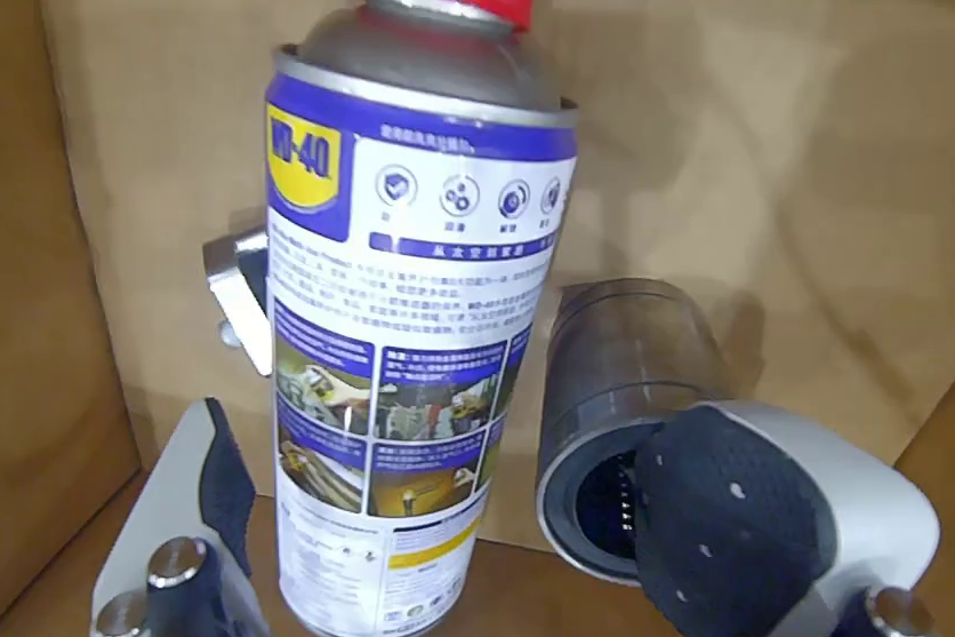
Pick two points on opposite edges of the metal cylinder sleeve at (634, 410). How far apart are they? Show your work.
Real span ≈ 8.1 cm
Opposite edges: (615, 582), (649, 281)
Apparent span = √((649 − 615)² + (582 − 281)²) = 303 px
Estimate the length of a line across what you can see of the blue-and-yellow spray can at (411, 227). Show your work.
Real span ≈ 5.8 cm
Opposite edges: (267, 221), (559, 235)
Apparent span = √((559 − 267)² + (235 − 221)²) = 292 px
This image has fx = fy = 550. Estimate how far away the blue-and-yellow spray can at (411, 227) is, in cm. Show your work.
Depth = focal length × real span ÷ apparent span = 550 × 5.8 ÷ 292 = 10.9 cm
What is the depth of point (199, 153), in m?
0.156
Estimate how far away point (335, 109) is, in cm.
8.8
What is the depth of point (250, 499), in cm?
10.3
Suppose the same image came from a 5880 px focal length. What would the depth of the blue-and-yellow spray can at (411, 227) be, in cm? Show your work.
Depth = focal length × real span ÷ apparent span = 5880 × 5.8 ÷ 292 = 116.8 cm
